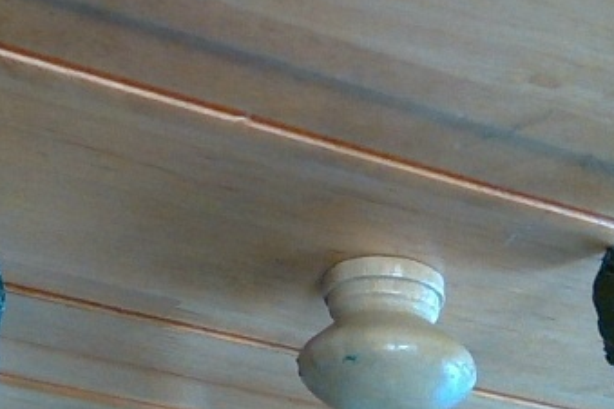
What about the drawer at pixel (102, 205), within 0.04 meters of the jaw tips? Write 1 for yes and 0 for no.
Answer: 1
